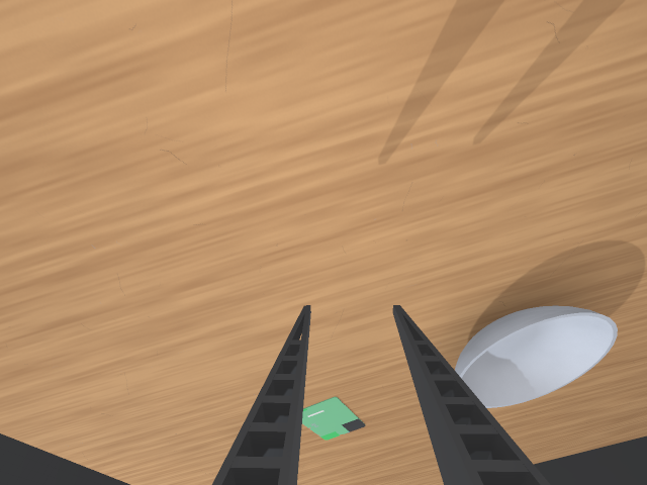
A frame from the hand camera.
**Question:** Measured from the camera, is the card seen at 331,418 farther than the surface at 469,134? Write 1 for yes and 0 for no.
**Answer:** 1

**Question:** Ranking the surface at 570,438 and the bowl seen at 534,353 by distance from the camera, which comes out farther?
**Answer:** the surface at 570,438

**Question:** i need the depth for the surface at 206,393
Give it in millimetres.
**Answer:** 218 millimetres

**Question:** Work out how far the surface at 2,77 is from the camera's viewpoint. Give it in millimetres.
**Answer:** 93 millimetres

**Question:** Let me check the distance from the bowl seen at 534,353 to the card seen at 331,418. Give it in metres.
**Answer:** 0.22 metres

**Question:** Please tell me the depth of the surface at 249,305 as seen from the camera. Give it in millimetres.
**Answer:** 169 millimetres

